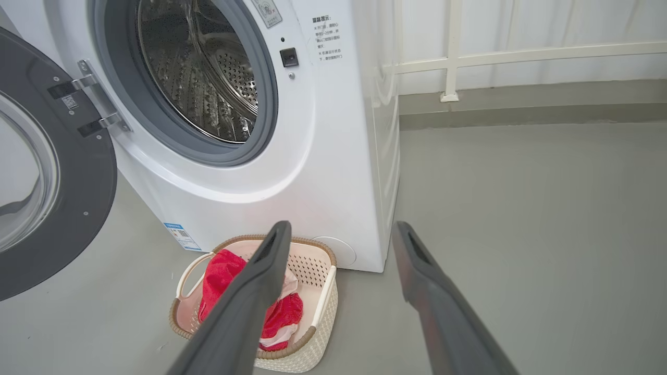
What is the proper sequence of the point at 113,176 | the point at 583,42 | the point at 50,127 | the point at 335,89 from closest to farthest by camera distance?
the point at 335,89 < the point at 50,127 < the point at 113,176 < the point at 583,42

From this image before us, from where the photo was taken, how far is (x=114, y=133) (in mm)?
532

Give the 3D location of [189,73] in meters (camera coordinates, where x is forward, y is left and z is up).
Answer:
(0.705, 0.405, 0.322)

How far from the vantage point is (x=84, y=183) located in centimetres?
48.5

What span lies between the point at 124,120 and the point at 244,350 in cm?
65.4

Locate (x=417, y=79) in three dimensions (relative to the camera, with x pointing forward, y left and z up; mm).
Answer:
(1198, -403, 514)

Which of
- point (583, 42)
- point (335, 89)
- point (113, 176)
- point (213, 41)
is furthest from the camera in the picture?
point (583, 42)

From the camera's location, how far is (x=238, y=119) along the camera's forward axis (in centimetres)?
79.8

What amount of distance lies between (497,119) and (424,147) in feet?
1.06

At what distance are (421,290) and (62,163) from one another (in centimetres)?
65.5

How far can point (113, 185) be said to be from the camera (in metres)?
0.53

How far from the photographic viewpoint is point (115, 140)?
54.9cm

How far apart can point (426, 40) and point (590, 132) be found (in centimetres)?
71.3

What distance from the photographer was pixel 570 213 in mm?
622

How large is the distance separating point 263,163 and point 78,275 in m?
0.87

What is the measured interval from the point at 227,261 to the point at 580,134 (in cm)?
121.3

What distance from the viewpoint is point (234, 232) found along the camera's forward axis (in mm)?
642

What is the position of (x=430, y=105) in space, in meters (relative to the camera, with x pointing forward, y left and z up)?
(1.141, -0.442, 0.370)

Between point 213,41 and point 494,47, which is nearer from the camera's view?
point 213,41

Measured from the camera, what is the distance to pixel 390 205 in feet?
2.13

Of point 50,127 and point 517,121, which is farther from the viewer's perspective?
point 517,121

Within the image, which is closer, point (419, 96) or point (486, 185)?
point (486, 185)

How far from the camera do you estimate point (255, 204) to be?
553mm
